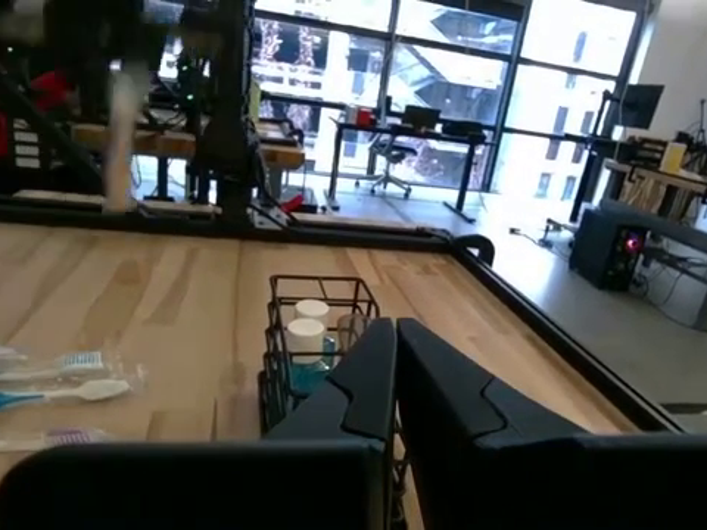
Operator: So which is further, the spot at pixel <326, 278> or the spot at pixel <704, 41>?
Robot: The spot at pixel <704, 41>.
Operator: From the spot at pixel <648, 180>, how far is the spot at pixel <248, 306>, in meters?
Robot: 3.605 m.
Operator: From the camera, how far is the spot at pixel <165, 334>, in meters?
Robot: 0.455 m.
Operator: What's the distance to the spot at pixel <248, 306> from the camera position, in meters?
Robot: 0.535 m.
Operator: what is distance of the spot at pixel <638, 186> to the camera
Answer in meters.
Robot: 3.398 m.
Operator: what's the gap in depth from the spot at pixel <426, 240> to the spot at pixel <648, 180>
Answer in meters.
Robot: 2.518 m.
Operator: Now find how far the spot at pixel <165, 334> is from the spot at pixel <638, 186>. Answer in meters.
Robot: 3.746 m.
